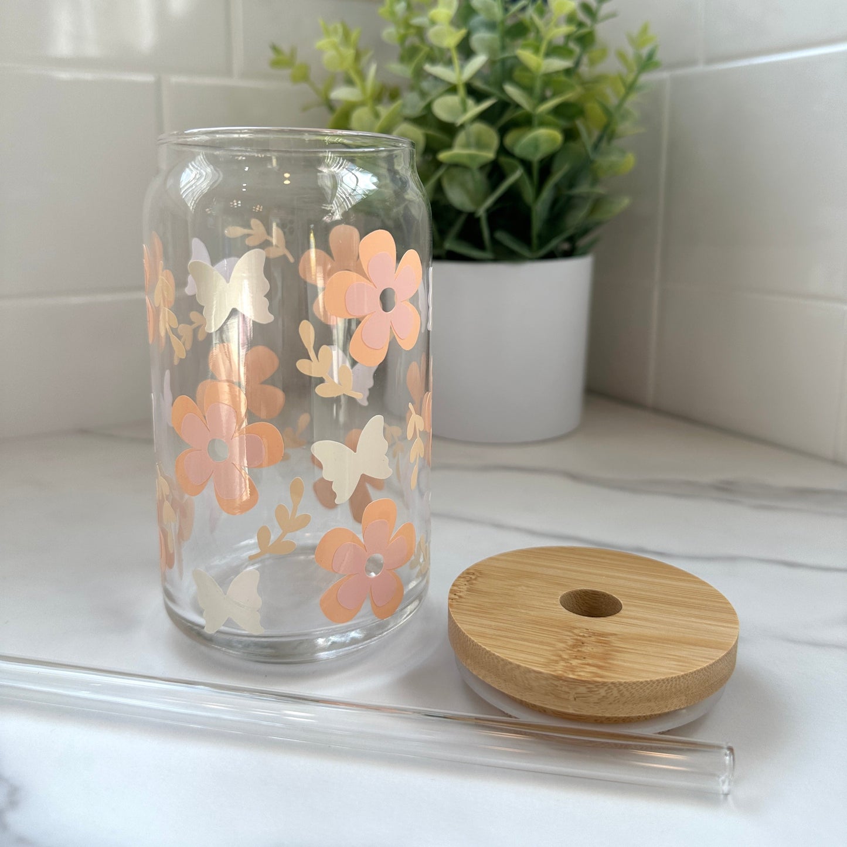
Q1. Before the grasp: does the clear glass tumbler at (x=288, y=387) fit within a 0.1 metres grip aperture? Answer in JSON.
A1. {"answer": true}

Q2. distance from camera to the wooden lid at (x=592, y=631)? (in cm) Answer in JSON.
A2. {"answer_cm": 33.2}

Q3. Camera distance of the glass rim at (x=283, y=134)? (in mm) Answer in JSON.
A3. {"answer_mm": 341}

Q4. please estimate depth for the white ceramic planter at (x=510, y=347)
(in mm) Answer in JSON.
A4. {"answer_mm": 502}

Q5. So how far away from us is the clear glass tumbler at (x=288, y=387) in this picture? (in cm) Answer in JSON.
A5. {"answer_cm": 34.8}

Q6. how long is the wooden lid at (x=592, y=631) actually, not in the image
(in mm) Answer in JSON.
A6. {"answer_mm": 70}

